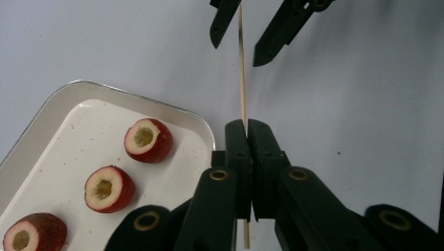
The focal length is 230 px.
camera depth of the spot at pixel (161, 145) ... 15 cm
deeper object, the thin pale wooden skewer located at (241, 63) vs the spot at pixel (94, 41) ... the spot at pixel (94, 41)
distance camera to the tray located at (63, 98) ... 19 cm
